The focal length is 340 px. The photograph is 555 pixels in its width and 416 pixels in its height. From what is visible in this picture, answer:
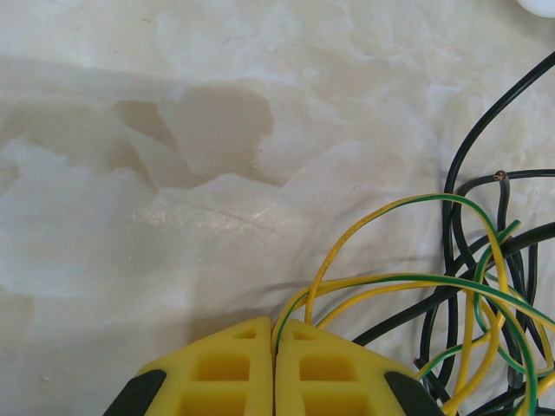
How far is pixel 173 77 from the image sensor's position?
0.08 m

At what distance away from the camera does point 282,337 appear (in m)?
0.08

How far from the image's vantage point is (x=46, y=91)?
0.224 feet

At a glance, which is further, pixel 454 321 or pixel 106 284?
pixel 454 321

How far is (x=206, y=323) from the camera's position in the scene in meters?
0.09

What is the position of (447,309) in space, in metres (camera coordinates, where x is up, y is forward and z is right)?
(-0.040, 0.138, 0.072)

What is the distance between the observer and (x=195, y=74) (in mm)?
84

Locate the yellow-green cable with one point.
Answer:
(381, 279)

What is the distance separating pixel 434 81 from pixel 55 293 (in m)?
0.14

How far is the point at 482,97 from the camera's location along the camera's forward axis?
14.6 centimetres

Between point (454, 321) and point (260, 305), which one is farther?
point (454, 321)

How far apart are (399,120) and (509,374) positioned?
0.443ft

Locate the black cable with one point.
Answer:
(473, 132)

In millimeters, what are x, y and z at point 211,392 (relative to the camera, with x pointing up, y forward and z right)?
(-32, 59, -11)

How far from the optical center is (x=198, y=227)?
0.09 m

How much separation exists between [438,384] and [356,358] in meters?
0.07

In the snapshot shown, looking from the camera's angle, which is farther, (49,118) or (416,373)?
(416,373)

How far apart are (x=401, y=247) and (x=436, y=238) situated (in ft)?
0.07

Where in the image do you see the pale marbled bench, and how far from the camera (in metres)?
[131, 217], 0.077 metres

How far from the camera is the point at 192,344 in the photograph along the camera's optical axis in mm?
75
